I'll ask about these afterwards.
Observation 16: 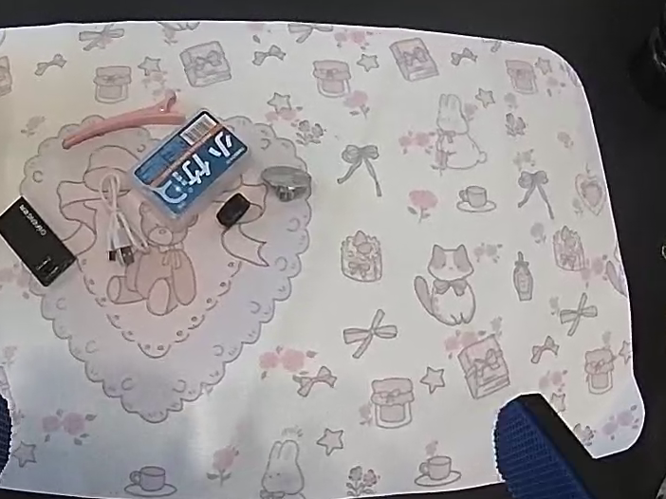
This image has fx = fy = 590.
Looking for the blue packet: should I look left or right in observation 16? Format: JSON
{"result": "left"}
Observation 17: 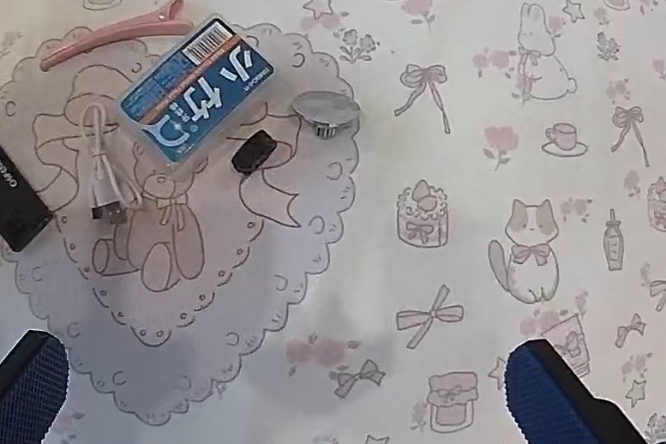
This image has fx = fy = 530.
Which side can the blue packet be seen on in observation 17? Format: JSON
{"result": "left"}
